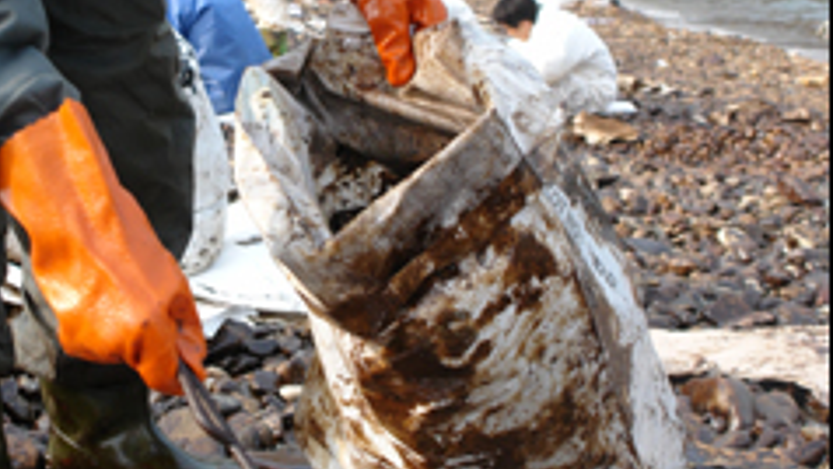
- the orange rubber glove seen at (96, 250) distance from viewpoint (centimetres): 132
